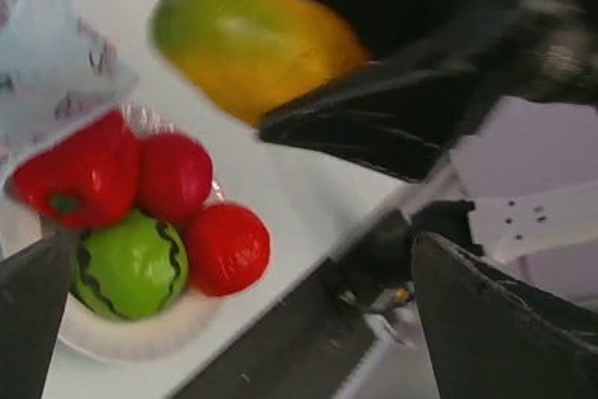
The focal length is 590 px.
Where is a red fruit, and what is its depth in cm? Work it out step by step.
Position in the image: (228, 240)
Endpoints: (220, 204), (236, 293)
Span in the image = √((236 - 220)² + (293 - 204)²) = 90 px
Actual span ≈ 7.1 cm
Distance = focal length × actual span / span in the image = 590 × 7.1 / 90 = 46.5 cm
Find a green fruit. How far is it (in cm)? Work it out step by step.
Position in the image: (130, 268)
Endpoints: (109, 227), (149, 315)
Span in the image = √((149 - 109)² + (315 - 227)²) = 97 px
Actual span ≈ 6.9 cm
Distance = focal length × actual span / span in the image = 590 × 6.9 / 97 = 42.0 cm
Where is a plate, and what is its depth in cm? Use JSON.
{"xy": [110, 341], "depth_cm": 42.1}
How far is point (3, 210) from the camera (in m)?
0.408
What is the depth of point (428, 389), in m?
0.694
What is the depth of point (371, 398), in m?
0.624
